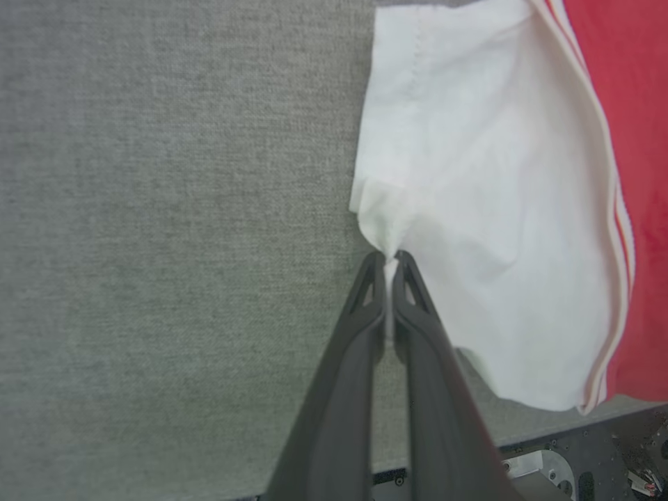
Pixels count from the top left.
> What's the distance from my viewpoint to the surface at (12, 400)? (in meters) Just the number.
0.108
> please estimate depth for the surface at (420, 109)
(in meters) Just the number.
0.107
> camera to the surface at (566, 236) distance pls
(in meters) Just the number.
0.118
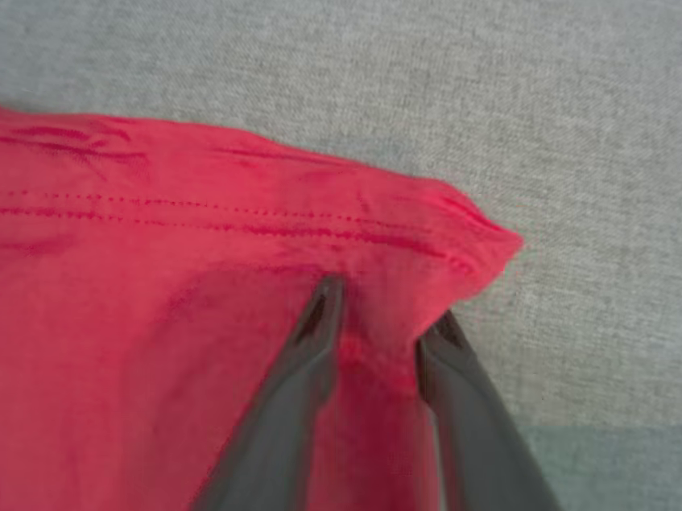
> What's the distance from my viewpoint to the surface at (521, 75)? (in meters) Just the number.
0.103
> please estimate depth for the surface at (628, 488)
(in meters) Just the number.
0.089
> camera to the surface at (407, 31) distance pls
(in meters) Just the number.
0.109
